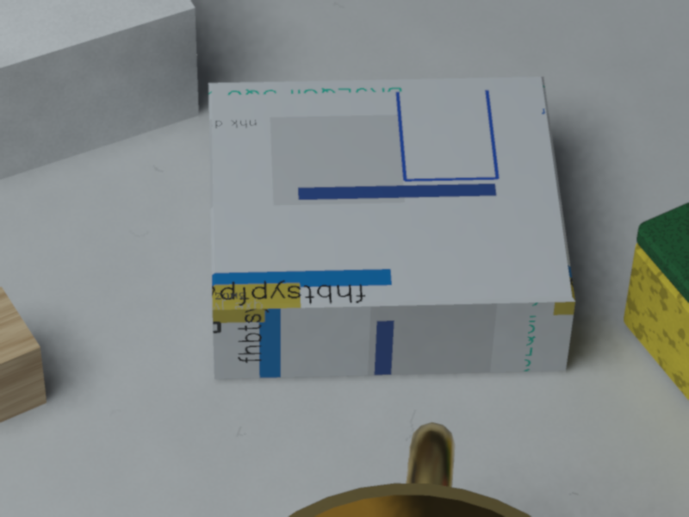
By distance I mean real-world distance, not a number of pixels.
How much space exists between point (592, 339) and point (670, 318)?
3.0 centimetres

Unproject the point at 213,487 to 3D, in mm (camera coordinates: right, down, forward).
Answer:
(-33, 57, 621)

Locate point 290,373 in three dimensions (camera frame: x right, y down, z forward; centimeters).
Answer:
(-1.4, 3.0, 64.2)

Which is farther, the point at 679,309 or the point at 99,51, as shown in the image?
the point at 99,51

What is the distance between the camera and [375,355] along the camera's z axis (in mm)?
638

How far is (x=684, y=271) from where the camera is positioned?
24.38 inches

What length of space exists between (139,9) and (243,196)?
0.065 meters

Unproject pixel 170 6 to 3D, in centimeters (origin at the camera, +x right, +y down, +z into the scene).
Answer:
(-4.7, -6.8, 67.4)

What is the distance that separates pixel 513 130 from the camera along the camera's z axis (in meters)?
0.663

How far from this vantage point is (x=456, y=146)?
659mm

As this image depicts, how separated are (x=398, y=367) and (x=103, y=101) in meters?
0.115

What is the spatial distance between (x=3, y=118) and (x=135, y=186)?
4.2 centimetres

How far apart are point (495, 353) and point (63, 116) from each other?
0.138m

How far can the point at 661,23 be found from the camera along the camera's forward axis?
734mm

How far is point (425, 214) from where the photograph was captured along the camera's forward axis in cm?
64.3

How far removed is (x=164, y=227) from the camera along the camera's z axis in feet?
2.221

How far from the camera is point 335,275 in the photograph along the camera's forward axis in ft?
2.062

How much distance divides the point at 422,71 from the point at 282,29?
44 mm

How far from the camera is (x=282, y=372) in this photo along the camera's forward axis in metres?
0.641

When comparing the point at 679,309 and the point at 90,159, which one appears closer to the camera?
the point at 679,309

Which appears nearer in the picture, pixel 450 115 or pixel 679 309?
pixel 679 309
